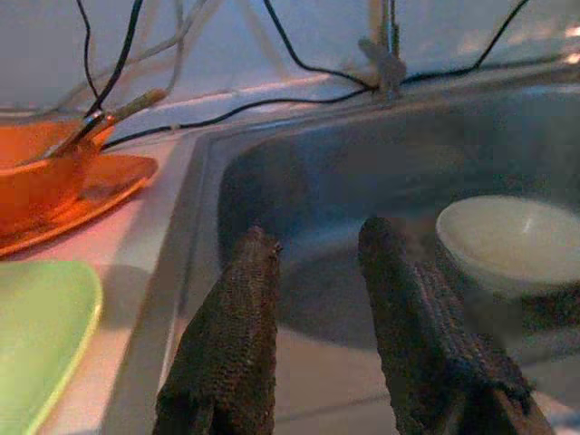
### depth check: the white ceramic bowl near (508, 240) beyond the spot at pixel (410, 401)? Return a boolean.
True

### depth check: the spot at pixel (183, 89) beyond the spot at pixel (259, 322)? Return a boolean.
True

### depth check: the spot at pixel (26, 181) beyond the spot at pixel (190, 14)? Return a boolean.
False

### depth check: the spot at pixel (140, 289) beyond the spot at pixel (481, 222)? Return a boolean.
False

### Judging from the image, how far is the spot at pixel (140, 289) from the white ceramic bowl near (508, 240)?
43.0 cm

